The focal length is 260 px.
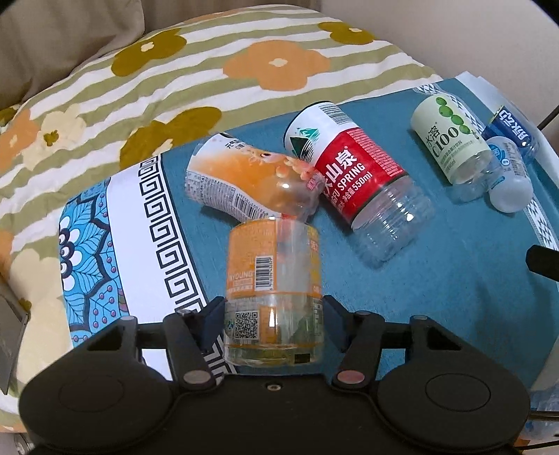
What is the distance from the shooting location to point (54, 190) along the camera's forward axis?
43.4 centimetres

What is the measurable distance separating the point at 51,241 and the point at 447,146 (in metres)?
0.667

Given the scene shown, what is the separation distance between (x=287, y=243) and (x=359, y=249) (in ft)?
0.297

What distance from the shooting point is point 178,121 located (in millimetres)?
503

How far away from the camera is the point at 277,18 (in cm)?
71.6

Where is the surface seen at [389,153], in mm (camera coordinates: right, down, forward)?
(119, -92, 240)

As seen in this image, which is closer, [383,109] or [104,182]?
[104,182]

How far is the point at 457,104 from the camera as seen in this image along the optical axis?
0.296m

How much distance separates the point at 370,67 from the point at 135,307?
781mm

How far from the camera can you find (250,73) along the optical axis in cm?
56.8

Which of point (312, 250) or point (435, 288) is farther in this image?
point (435, 288)

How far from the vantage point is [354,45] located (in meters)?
0.642

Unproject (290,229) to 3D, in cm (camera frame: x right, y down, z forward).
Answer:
(0.8, -0.7, 13.8)

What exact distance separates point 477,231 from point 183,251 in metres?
0.284

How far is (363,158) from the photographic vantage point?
0.162 metres

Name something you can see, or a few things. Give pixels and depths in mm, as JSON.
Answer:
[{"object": "orange-label cut bottle cup", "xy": [272, 290], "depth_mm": 125}, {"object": "teal cloth", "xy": [454, 298], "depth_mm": 187}]

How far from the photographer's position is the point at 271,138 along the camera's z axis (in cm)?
24.3

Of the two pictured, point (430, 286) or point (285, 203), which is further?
point (430, 286)
